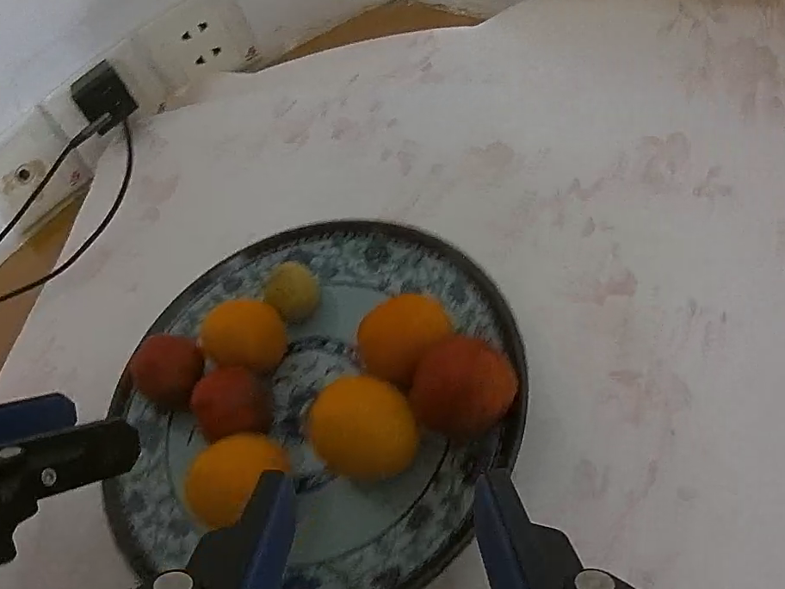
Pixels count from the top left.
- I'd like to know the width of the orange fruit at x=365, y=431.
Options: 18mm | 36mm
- 36mm
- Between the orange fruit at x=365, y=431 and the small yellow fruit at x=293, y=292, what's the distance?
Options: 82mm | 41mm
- 82mm
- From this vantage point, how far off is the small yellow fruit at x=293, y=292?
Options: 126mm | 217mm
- 217mm
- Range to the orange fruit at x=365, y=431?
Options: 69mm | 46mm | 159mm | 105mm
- 159mm
